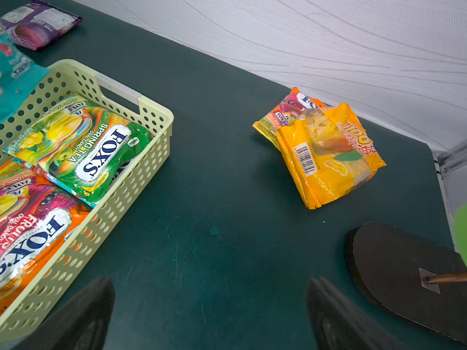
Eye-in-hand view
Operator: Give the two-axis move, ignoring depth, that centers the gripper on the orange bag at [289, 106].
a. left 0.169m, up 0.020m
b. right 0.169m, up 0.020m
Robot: b
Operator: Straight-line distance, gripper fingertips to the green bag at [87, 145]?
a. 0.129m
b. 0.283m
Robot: b
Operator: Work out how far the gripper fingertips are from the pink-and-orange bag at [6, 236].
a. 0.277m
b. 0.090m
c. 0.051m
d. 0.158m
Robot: a
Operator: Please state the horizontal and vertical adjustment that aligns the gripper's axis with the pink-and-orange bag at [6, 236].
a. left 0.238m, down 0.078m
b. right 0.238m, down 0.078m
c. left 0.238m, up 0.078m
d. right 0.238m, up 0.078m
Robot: a
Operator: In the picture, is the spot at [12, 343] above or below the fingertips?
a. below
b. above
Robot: a
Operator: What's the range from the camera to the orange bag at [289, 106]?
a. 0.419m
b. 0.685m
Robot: a
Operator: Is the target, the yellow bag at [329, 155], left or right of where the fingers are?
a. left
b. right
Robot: b
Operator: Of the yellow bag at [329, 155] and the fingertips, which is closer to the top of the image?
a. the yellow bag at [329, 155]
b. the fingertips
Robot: a
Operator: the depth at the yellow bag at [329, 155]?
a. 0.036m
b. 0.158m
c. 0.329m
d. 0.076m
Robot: c
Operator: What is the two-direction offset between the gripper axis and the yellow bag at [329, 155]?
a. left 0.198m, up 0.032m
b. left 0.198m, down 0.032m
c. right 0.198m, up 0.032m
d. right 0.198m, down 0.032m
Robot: d
